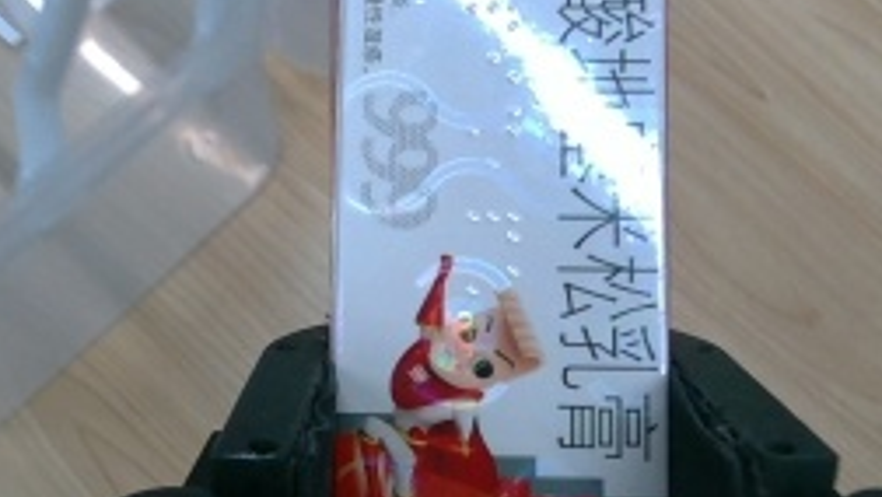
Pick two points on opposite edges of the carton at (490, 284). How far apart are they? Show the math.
Real span ≈ 4.1 cm
Opposite edges: (334, 283), (663, 287)
Span in the image = √((663 - 334)² + (287 - 283)²) = 329 px
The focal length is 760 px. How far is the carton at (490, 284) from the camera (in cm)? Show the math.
Depth = focal length · real span / span in the image = 760 · 4.1 / 329 = 9.5 cm
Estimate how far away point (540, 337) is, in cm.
9.3
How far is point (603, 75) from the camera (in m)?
0.10
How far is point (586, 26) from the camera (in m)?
0.10
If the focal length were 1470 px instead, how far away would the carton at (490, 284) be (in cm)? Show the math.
Depth = focal length · real span / span in the image = 1470 · 4.1 / 329 = 18.3 cm
